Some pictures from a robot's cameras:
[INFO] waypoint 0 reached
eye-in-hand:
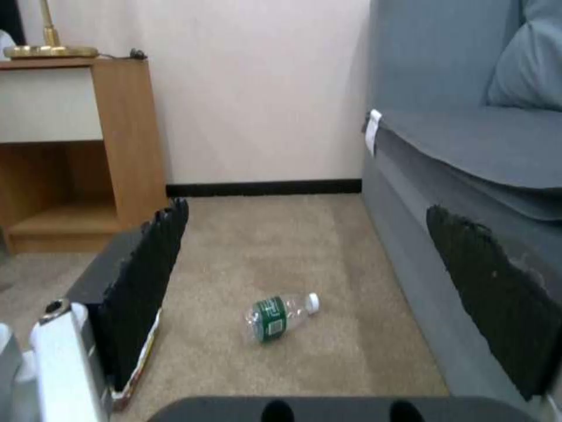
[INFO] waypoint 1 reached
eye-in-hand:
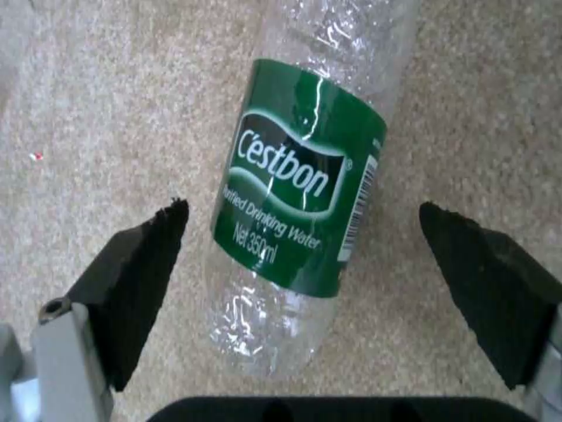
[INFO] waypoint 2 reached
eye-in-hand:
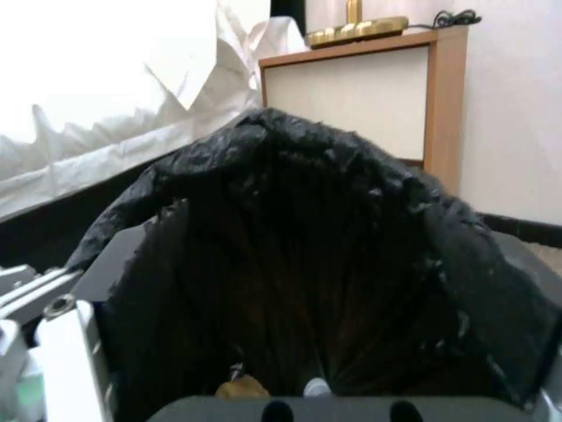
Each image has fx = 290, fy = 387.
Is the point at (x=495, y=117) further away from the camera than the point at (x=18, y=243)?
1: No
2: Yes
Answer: 2
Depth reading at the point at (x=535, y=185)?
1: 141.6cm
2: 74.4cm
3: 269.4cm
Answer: 2
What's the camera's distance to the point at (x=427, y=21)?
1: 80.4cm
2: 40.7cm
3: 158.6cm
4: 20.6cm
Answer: 1
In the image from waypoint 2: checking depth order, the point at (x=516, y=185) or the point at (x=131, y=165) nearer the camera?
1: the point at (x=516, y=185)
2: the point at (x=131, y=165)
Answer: 2
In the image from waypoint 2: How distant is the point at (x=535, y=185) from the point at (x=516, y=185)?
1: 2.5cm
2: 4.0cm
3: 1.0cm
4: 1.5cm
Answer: 2
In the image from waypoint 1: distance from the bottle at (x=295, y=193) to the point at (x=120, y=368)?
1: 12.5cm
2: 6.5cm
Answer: 2
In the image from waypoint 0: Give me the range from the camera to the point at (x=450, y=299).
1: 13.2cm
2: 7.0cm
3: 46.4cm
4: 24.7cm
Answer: 3
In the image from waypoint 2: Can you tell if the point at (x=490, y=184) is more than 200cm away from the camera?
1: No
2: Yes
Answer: 1
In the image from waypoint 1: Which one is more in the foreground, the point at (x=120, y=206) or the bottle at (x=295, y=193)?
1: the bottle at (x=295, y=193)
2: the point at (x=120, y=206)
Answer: 1
